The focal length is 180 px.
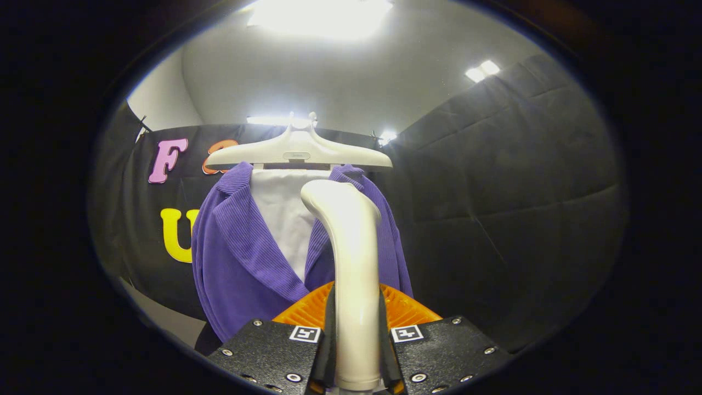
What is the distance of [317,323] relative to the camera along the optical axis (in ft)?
0.255

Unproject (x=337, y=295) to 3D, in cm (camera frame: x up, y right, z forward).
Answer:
(-7.0, -1.2, 10.6)

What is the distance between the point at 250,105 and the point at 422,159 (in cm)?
214.2

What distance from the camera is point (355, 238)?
0.128m

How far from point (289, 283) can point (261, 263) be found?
4.9cm

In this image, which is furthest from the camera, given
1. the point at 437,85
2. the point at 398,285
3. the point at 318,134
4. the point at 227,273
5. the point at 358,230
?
the point at 437,85

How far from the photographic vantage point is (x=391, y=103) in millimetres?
1955

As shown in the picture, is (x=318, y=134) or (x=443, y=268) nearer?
(x=443, y=268)

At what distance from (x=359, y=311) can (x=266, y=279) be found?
153 mm

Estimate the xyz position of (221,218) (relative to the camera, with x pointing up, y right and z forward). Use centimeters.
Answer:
(-2.1, -18.4, 19.6)

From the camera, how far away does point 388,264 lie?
0.246 meters

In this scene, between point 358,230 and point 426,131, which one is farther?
point 426,131

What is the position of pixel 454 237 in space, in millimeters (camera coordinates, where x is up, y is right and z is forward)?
(-142, 377, 604)

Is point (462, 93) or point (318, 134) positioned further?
point (318, 134)

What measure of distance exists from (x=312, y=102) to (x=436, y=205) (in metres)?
2.018

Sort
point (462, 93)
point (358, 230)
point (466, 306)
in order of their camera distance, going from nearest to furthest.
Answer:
point (358, 230) < point (466, 306) < point (462, 93)

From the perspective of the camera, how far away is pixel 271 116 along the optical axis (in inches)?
75.71

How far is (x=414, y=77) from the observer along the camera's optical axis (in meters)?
1.454

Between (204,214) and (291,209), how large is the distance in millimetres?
149

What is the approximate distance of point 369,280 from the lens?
0.365 feet

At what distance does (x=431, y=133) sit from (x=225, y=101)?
229.0 centimetres

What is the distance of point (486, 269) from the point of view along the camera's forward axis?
1.474 feet

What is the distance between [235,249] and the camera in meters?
0.188
